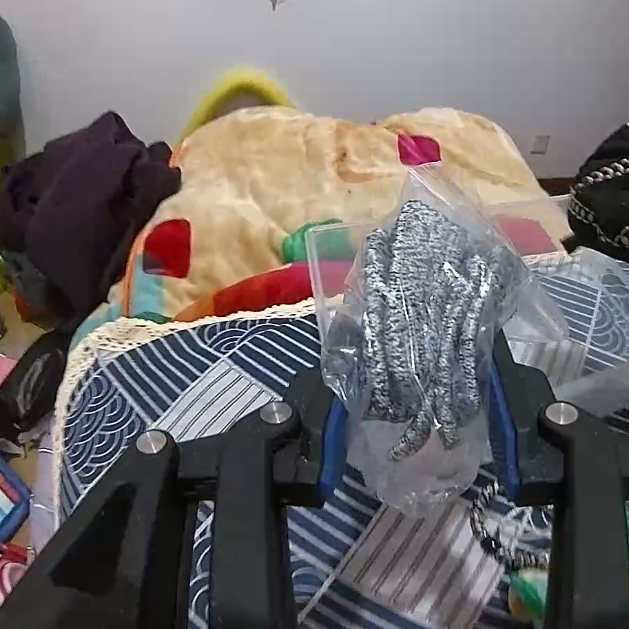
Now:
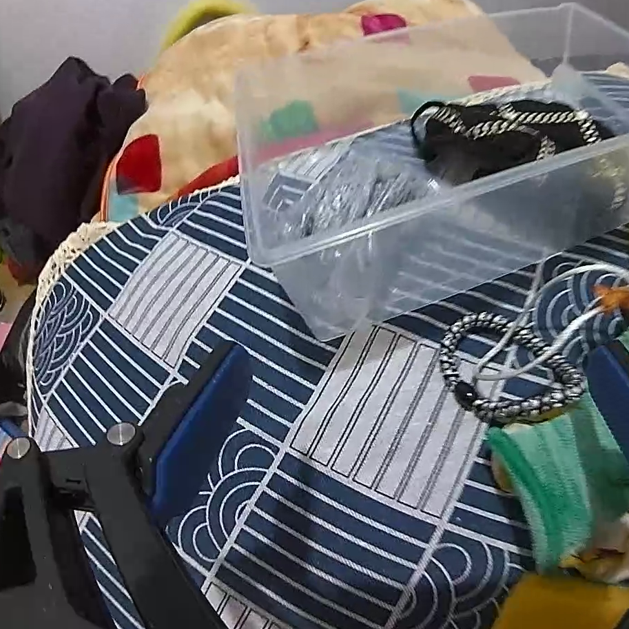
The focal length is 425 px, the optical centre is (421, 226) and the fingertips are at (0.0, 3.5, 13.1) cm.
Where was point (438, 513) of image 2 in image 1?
out of view
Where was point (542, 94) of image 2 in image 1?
[570, 269]
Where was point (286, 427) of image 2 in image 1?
[337, 559]
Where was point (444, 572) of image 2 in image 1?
out of view
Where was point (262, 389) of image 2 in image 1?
[315, 525]
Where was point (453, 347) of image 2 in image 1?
[483, 507]
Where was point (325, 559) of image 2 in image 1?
out of view
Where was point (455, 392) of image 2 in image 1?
[481, 541]
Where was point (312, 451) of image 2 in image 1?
[358, 579]
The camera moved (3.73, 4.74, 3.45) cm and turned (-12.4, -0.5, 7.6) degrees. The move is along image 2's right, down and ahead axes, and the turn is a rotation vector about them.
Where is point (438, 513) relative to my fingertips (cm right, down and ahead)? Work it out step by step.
In image 1: out of view, so can't triangulate
Estimated depth ~ 13.8 cm
Right of the camera ~ 0.7 cm
Down from the camera ~ 11.2 cm
Offset = (right, down, depth) - fingertips = (0.7, 11.2, 13.8) - (0.0, 3.5, 13.1) = (0.7, 7.7, 0.7) cm
If I closed now, would that point be between the fingertips? no
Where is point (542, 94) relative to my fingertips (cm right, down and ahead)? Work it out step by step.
In image 1: (570, 269)
Lens distortion: too large to triangulate
Estimated depth ~ 32.7 cm
Right of the camera ~ 10.0 cm
Down from the camera ~ -10.9 cm
Offset = (right, down, depth) - fingertips = (10.0, -10.9, 32.7) - (0.0, 3.5, 13.1) = (10.0, -14.4, 19.6) cm
If I closed now, would that point be between the fingertips? no
